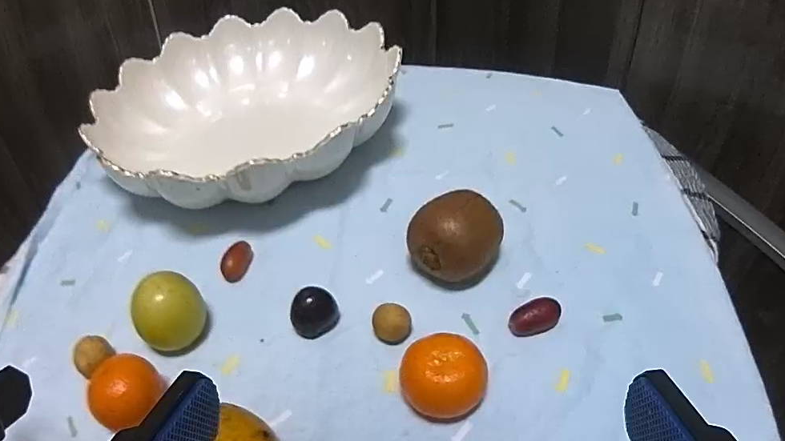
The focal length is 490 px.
<question>If the photo is revealed on screen with an upward wipe, which of the kiwi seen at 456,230 or the mandarin seen at 443,366 shows up first?</question>
<answer>the mandarin</answer>
<question>Cropping slivers off the image's upper edge, which object is lost sooner, the kiwi or the mandarin seen at 443,366?</question>
<answer>the kiwi</answer>
